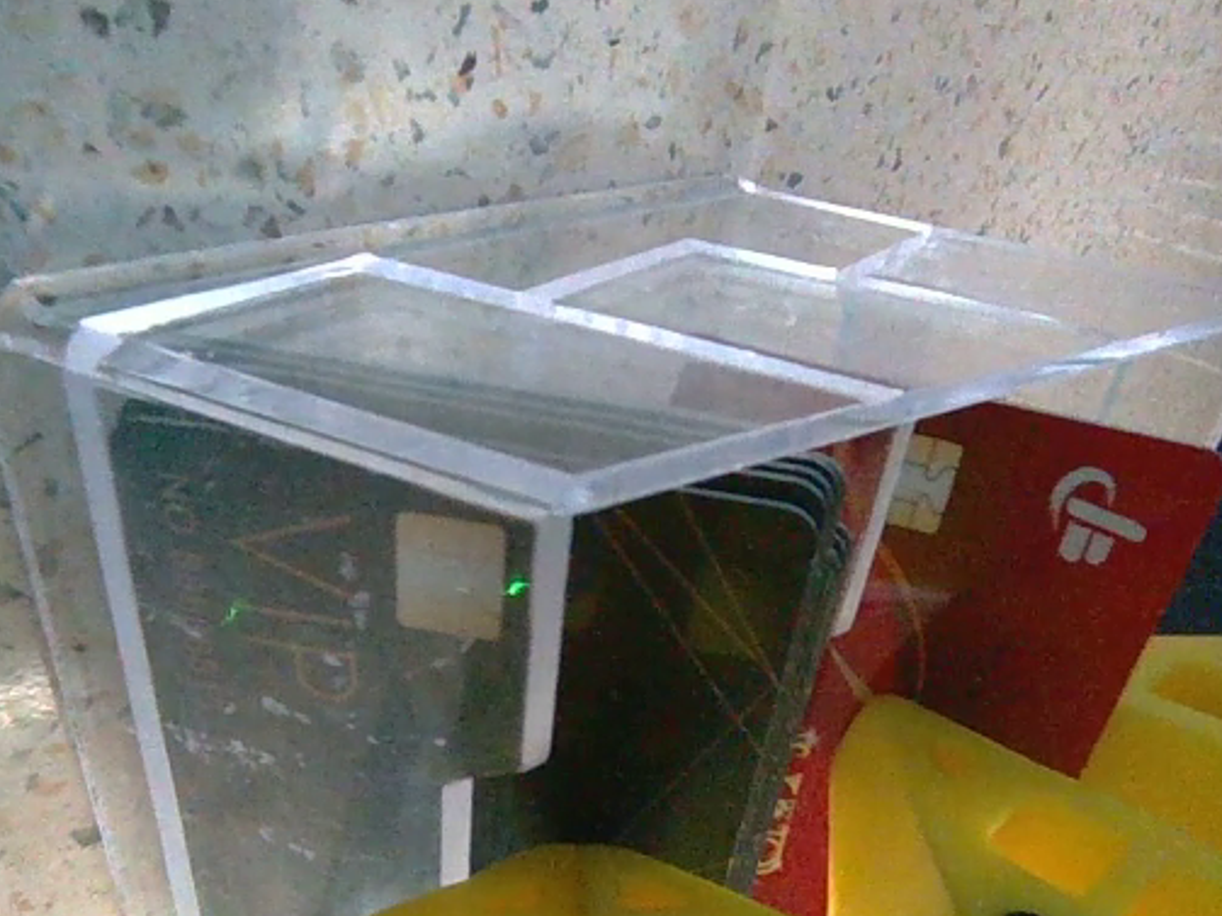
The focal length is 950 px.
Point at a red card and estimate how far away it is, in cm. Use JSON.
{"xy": [1041, 535], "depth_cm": 9.7}
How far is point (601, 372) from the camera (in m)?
0.07
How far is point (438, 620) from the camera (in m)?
0.07
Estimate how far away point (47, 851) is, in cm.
9.8
